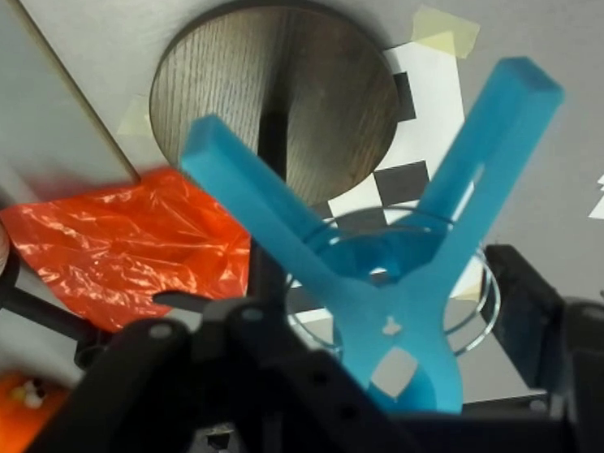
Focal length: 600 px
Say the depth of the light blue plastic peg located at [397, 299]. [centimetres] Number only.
16.8

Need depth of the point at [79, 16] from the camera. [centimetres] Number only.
35.5

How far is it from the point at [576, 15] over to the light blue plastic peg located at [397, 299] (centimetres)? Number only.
27.9

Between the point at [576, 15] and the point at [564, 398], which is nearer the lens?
point at [564, 398]

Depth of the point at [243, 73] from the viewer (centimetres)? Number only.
36.9

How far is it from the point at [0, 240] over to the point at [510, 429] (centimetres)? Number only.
44.4

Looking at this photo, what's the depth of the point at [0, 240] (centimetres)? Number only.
45.1

